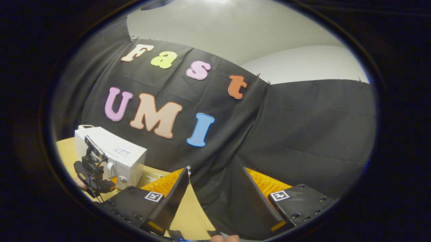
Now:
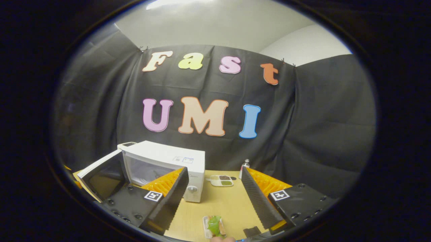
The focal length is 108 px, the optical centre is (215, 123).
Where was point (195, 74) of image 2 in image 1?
[162, 73]
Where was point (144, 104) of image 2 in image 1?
[109, 92]
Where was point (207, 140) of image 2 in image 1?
[155, 139]
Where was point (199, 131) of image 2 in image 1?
[148, 128]
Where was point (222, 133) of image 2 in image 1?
[170, 135]
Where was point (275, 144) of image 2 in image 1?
[223, 157]
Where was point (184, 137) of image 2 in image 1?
[135, 131]
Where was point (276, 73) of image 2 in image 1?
[244, 87]
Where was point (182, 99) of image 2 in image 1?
[140, 95]
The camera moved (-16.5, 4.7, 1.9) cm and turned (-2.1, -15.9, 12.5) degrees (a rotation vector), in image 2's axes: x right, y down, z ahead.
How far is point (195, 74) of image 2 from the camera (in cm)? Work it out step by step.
Match in image 1: (162, 73)
Lens distortion: too large to triangulate
Depth ≈ 84.3 cm
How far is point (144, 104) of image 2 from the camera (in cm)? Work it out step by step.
Match in image 1: (109, 92)
Lens distortion: too large to triangulate
Depth ≈ 76.5 cm
